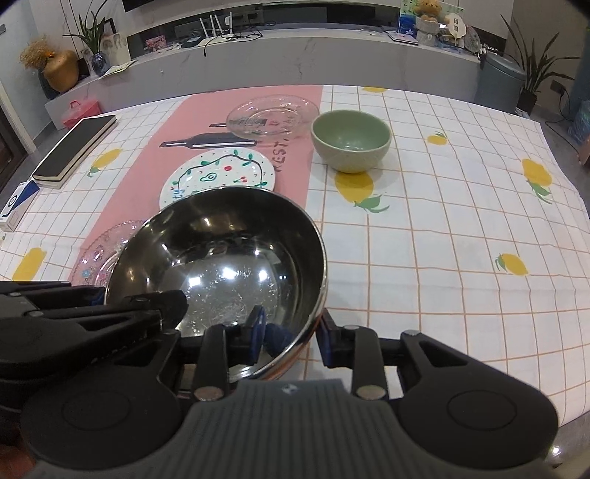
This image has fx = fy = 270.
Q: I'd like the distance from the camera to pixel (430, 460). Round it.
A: 3 cm from the camera.
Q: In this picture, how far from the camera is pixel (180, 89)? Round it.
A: It's roughly 142 cm from the lens.
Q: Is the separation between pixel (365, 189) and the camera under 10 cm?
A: nope
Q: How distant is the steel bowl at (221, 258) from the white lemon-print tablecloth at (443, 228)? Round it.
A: ~25 cm
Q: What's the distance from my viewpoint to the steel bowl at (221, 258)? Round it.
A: I'd say 17 cm.
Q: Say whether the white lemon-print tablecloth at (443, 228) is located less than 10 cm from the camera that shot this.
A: nope
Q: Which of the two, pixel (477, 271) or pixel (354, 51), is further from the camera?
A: The more distant is pixel (354, 51).
